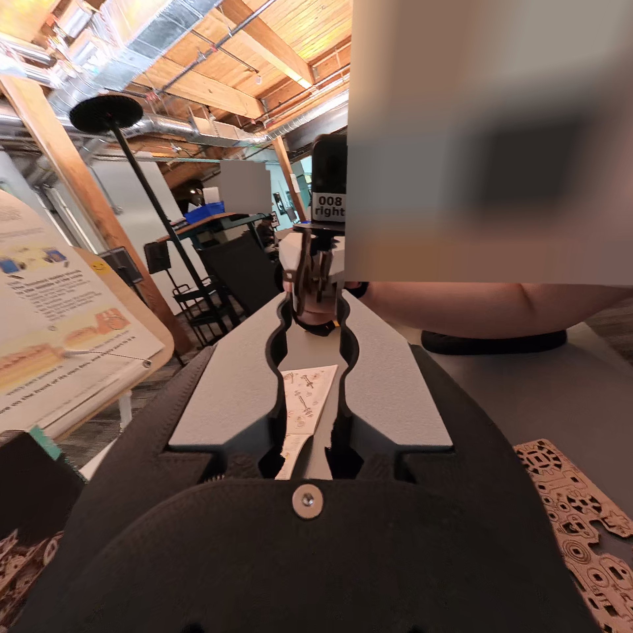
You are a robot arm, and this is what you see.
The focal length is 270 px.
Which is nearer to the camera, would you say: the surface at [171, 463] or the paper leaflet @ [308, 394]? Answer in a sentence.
It looks like the surface at [171, 463] is nearer.
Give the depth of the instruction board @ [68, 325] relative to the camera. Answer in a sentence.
I'd say 36.0 cm.
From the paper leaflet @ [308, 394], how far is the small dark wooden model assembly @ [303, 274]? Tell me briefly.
Close to 32.1 cm.
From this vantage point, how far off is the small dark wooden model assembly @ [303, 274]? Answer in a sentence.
The small dark wooden model assembly @ [303, 274] sits about 14.8 cm away.
